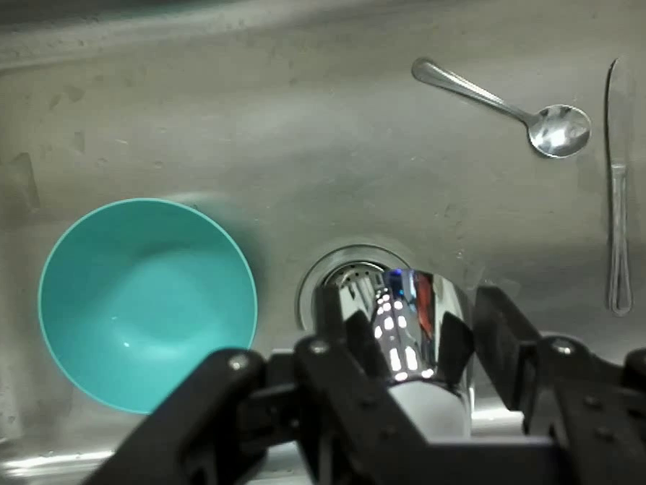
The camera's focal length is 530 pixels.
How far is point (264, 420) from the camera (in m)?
0.117
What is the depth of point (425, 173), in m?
0.461
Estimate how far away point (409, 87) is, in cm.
44.9
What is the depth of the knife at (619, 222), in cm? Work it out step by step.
True span ≈ 22.1 cm
Endpoints: (619, 58), (619, 316)
Span in pixels = 316 - 58 = 258 px
Distance from the camera = focal length · true span / span in pixels = 530 · 22.1 / 258 = 45.4 cm
